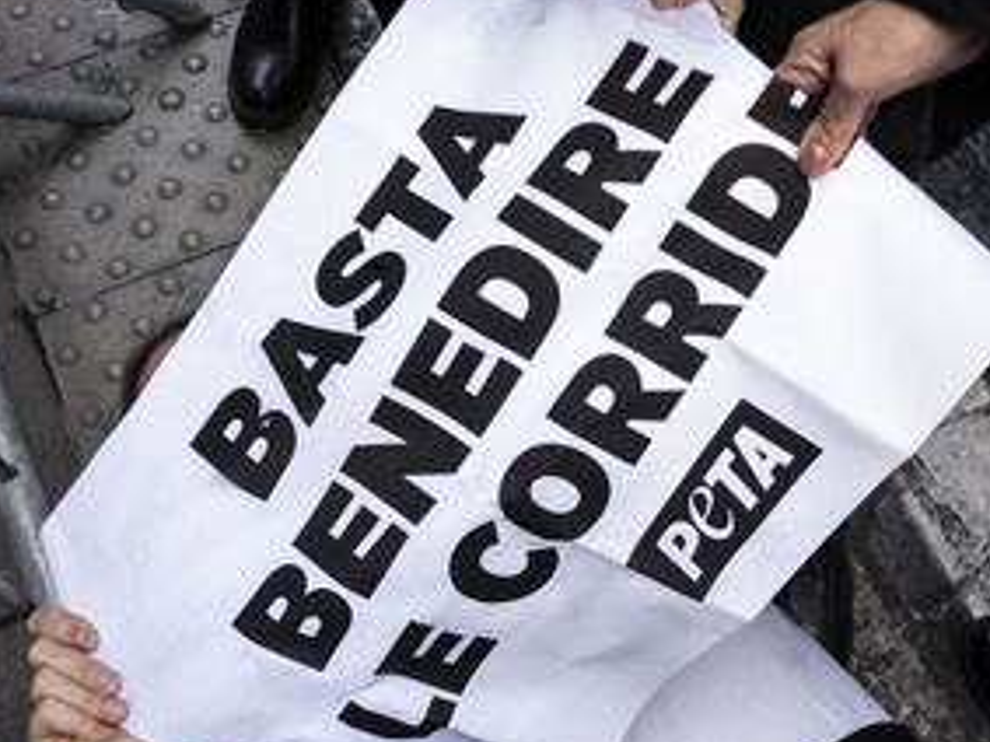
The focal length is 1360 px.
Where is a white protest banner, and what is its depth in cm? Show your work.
Location: (519, 386)
Edge pixels: (134, 715), (862, 148)
Size in pixels = √((862 − 134)² + (715 − 148)²) = 923 px
True size ≈ 57.9 cm
Depth = focal length × true size ÷ size in pixels = 1360 × 57.9 ÷ 923 = 85.3 cm
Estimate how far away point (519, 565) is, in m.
0.856
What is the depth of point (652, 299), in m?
0.847
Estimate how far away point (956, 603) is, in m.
1.284
